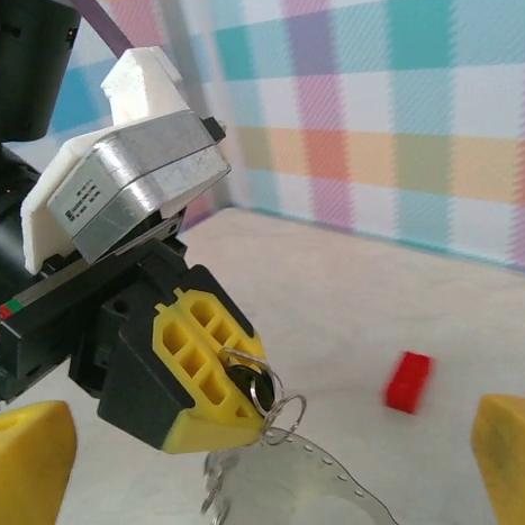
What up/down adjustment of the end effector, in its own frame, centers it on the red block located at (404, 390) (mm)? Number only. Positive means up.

-235

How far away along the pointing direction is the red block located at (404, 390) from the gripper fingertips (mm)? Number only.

261

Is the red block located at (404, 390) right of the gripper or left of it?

right

